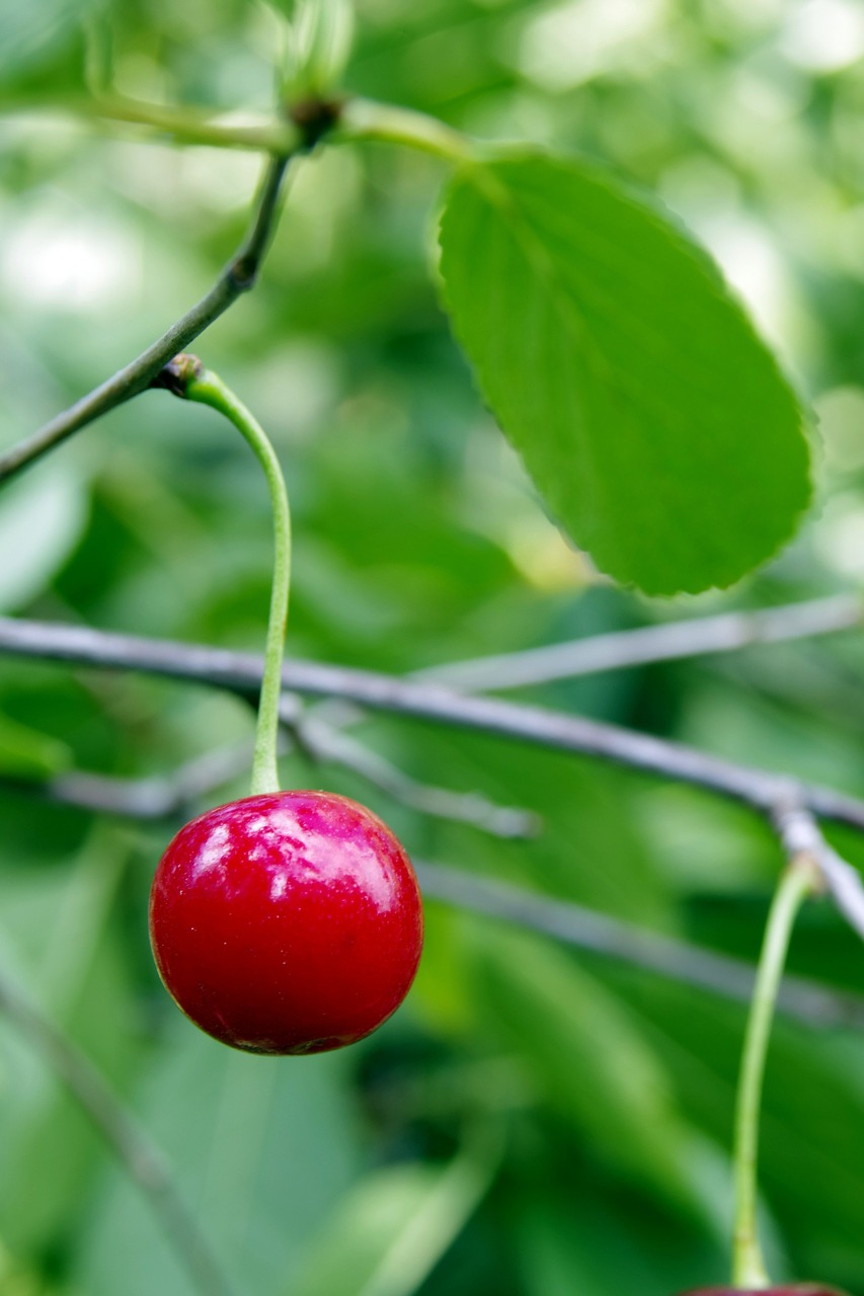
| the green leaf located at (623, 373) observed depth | 171 millimeters |
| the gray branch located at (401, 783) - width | 3 millimeters |
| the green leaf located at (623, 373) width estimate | 21 millimeters |
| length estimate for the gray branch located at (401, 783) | 27 millimeters |
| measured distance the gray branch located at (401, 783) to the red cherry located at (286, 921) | 72 millimeters |
